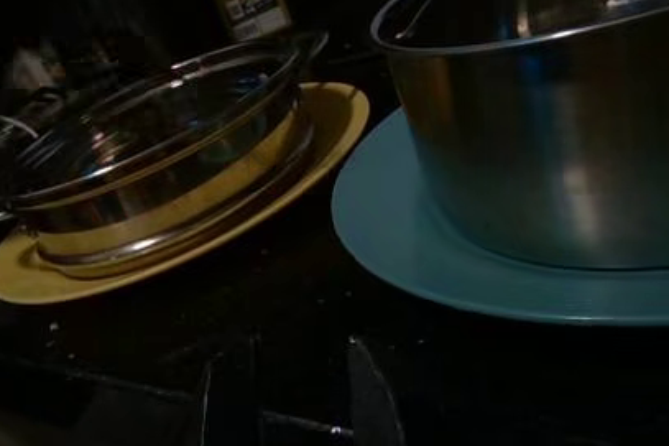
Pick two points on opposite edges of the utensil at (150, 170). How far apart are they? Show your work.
True size ≈ 13.5 cm
Edge pixels: (36, 233), (299, 90)
Size in pixels = √((299 - 36)² + (233 - 90)²) = 299 px
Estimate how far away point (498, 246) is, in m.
0.19
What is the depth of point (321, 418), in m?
0.18
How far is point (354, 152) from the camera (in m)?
0.27
